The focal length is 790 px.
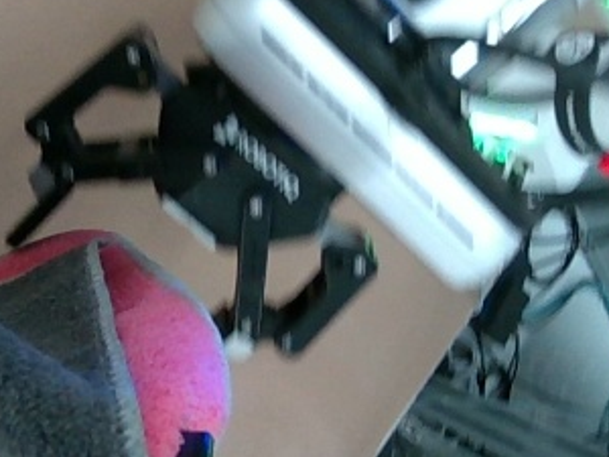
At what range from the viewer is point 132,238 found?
2.103 ft

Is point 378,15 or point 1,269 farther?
point 378,15

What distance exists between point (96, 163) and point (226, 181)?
66mm

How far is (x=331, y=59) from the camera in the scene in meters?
0.249

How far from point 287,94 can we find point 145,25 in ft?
1.296

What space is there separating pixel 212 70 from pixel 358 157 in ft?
0.210

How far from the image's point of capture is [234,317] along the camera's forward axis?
1.057 ft

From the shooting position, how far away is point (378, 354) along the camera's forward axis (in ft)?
2.840

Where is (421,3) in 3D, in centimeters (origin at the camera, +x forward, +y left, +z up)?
(24.7, -3.6, 7.1)

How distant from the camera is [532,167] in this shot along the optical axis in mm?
865

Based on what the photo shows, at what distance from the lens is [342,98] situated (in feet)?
0.823

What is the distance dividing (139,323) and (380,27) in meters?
0.126

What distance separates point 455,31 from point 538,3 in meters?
0.034

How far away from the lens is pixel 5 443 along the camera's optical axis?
0.132 meters

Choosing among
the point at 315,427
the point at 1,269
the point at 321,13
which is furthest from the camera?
the point at 315,427

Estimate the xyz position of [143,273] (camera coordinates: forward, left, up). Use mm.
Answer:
(199, 41, -11)

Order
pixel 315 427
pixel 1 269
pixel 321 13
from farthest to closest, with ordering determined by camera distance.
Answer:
pixel 315 427 > pixel 321 13 > pixel 1 269

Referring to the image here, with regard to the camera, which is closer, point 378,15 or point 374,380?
point 378,15

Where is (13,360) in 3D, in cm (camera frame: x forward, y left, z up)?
(13.8, 5.2, -2.4)

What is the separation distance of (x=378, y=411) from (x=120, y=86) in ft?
2.108

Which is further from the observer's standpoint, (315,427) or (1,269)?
(315,427)

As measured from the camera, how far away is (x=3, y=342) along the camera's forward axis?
14.1 cm

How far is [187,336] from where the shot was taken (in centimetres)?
19.1
